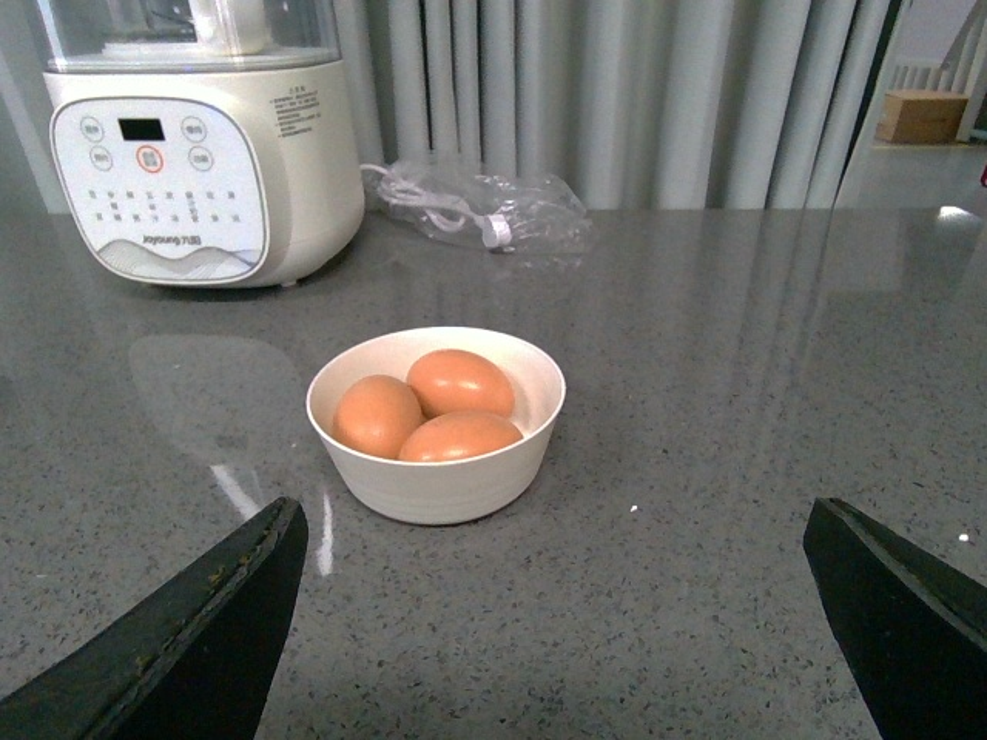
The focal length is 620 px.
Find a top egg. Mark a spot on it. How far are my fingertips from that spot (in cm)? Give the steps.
Where the fingertips would meet: at (543, 515), depth ~ 10.0 cm
Top egg: at (451, 381), depth ~ 30.0 cm
Ahead = object depth - fingertip depth = 30.0 - 10.0 = 20.0 cm
Right of the fingertips ~ -2.9 cm
Down from the fingertips ~ -2.1 cm
Distance = sqrt(ahead**2 + right**2 + down**2) = sqrt(20.0**2 + (-2.9)**2 + (-2.1)**2) = 20.3 cm
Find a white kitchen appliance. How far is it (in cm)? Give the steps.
Position in the image: (204, 142)
Opposite edges: (51, 143), (353, 143)
Size in pixels = 353 - 51 = 302 px
Real size ~ 21.5 cm
Depth = focal length * real size / size in pixels = 620 * 21.5 / 302 = 44.1 cm
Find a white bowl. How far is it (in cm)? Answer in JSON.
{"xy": [454, 492], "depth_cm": 25.0}
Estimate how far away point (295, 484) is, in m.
0.297
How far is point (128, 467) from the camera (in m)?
0.310
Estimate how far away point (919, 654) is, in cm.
7.6
